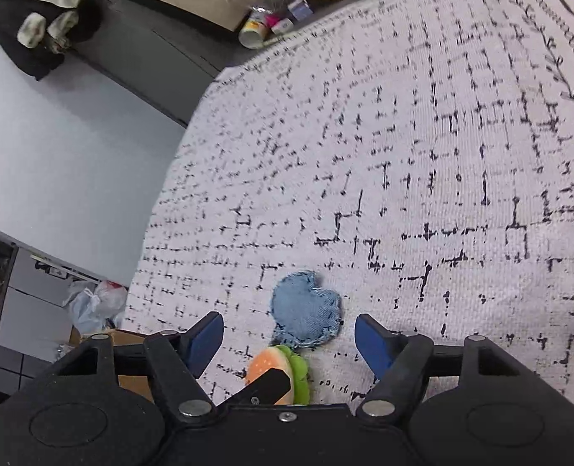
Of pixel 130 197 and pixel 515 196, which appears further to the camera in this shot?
pixel 130 197

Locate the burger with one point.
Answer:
[262,363]

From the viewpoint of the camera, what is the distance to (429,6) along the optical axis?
0.261 meters

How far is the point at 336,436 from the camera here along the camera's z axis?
0.159ft

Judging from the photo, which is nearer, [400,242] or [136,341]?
[400,242]

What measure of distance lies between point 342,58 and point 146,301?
0.434m

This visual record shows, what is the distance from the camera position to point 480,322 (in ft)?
0.459

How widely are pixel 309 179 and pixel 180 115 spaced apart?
1.463 metres

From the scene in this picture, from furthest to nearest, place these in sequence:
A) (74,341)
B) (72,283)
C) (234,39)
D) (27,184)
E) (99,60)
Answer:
(74,341) > (72,283) > (99,60) > (27,184) > (234,39)

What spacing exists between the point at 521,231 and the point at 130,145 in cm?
156.9

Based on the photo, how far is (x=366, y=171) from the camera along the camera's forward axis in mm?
246

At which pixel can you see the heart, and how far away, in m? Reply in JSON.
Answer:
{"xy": [306, 314], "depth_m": 0.215}

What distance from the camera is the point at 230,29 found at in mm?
624

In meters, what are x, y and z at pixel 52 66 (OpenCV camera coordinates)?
(-1.039, -0.753, 0.942)

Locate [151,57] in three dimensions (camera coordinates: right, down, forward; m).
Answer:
(-0.588, -0.774, 1.118)

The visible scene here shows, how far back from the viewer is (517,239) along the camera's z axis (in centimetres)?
14.0

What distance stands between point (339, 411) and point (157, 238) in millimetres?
477

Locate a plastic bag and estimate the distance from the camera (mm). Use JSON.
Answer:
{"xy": [95, 302], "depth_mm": 1216}

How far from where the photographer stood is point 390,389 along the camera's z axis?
0.062 metres

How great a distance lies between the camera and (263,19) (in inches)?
24.80
